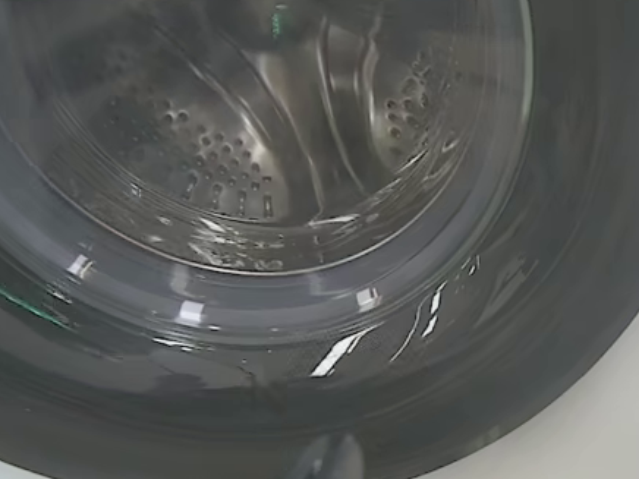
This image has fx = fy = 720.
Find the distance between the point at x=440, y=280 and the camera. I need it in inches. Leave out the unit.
16.8

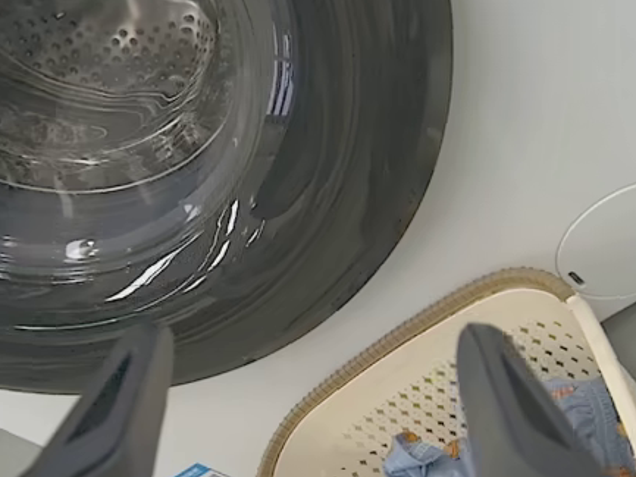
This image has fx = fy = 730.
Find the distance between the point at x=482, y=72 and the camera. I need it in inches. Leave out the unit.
15.8

